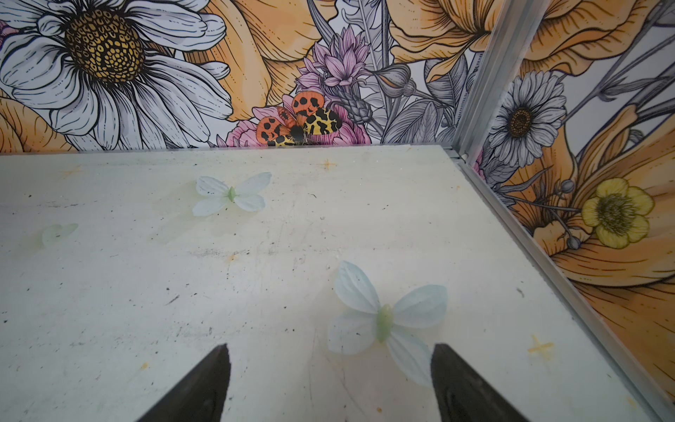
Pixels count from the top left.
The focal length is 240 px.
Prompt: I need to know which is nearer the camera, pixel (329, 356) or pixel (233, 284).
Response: pixel (329, 356)

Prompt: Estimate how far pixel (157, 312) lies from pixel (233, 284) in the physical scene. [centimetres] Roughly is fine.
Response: 6

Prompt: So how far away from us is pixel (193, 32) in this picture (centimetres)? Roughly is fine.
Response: 32

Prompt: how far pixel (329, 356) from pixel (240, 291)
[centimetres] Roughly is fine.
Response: 10

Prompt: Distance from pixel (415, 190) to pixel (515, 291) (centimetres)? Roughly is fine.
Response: 16

